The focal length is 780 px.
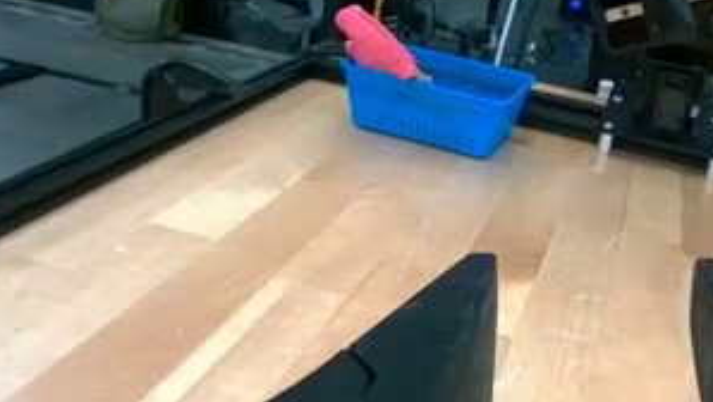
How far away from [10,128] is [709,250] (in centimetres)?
275.1

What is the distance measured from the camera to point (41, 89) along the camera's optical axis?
128.65 inches

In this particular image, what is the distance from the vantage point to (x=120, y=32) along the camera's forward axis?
400.3 centimetres

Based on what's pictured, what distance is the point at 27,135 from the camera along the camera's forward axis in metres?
2.843

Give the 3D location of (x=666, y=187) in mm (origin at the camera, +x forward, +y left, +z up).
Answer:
(643, -271, 10)

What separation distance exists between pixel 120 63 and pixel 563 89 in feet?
10.137

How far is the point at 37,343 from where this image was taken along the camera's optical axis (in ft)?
1.298

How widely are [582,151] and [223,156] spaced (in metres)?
0.323

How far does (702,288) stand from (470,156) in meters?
0.573

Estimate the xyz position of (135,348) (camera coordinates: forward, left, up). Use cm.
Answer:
(39.6, 10.0, -6.8)

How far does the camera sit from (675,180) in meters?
0.665

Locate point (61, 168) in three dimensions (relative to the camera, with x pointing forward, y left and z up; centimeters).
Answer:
(53.0, 17.9, 2.1)

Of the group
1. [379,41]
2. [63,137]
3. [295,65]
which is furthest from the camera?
[63,137]

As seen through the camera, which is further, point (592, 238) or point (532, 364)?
point (592, 238)

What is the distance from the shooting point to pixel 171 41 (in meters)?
4.001

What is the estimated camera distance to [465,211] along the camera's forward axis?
56.6cm

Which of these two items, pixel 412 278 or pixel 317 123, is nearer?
pixel 412 278

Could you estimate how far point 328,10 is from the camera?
2.411m

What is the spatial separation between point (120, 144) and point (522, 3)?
751mm

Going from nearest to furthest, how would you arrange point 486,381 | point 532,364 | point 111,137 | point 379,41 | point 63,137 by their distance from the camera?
point 486,381
point 532,364
point 111,137
point 379,41
point 63,137

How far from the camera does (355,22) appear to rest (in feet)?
2.170

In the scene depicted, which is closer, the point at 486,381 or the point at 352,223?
the point at 486,381

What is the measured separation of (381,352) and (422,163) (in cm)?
56.9
